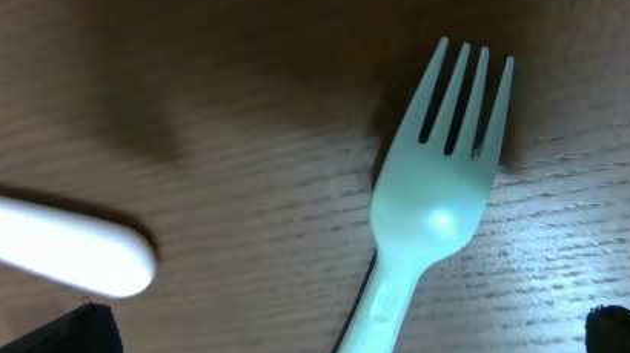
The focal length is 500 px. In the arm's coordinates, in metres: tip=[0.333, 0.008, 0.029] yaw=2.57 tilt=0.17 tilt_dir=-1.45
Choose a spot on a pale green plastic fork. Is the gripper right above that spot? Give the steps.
Pale green plastic fork: at (429, 201)
Going straight down, the gripper lands at: (359, 234)
Error right in the image ~ 0.017 m
Error up in the image ~ 0.017 m
Image right, in the arm's axes = (cos(yaw), sin(yaw)) = (cos(2.57), sin(2.57)) = (-0.841, 0.541)
Image up, in the arm's axes = (-sin(yaw), cos(yaw)) = (-0.541, -0.841)
Move = error right * image right + error up * image up = 0.017 * (-0.841, 0.541) + 0.017 * (-0.541, -0.841) = (-0.023, -0.005) m
Target = tip + move = (0.333, 0.008) + (-0.023, -0.005) = (0.310, 0.003) m
Distance to move = sqrt((-0.023)**2 + (-0.005)**2) = 0.024 m
Lined up (within 0.02 m)? 0.024 >= 0.02, so no
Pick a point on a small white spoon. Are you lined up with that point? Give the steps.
Small white spoon: at (77, 249)
Going straight down, the gripper lands at: (359, 234)
Error right in the image ~ -0.079 m
Error up in the image ~ -0.008 m
Image right, in the arm's axes = (cos(yaw), sin(yaw)) = (cos(2.57), sin(2.57)) = (-0.841, 0.541)
Image up, in the arm's axes = (-sin(yaw), cos(yaw)) = (-0.541, -0.841)
Move = error right * image right + error up * image up = -0.079 * (-0.841, 0.541) + (-0.008) * (-0.541, -0.841) = (0.071, -0.036) m
Target = tip + move = (0.333, 0.008) + (0.071, -0.036) = (0.404, -0.028) m
Distance to move = sqrt(0.071**2 + (-0.036)**2) = 0.080 m
Lined up (within 0.02 m)? 0.080 >= 0.02, so no
